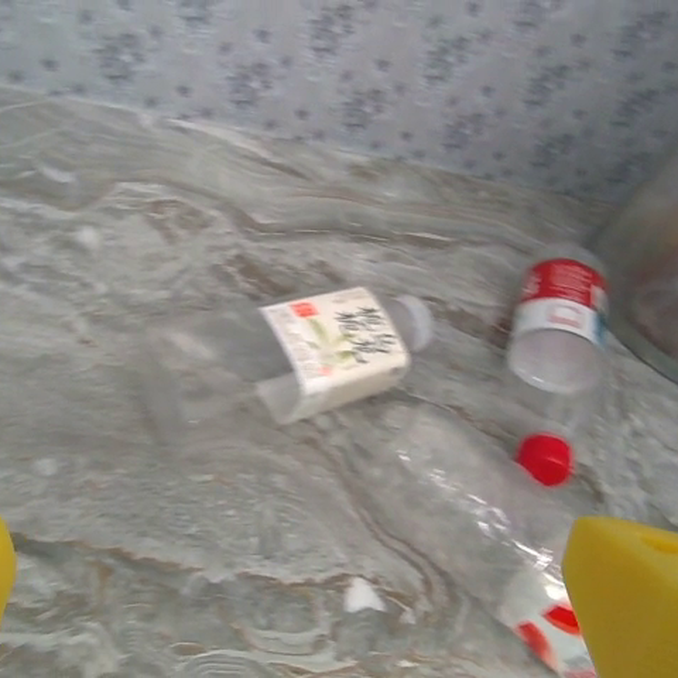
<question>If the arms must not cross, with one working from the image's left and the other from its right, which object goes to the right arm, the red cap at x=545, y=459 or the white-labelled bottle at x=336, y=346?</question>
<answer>the red cap</answer>
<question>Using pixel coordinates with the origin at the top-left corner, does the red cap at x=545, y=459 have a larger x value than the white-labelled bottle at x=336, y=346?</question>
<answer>yes</answer>
